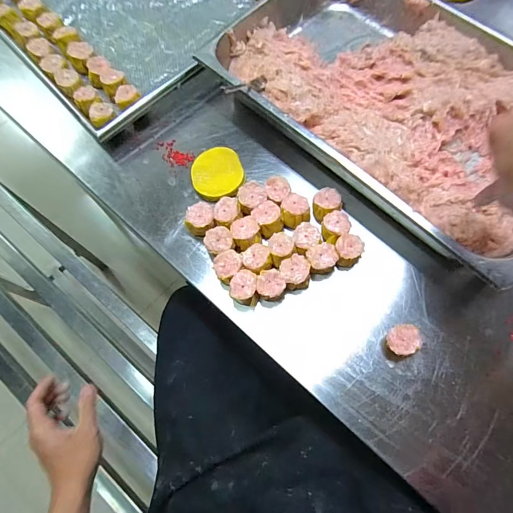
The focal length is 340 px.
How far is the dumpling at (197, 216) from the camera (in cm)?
45.5
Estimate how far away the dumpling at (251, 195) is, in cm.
46.1
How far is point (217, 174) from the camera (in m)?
0.48
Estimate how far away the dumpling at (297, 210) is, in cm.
45.5
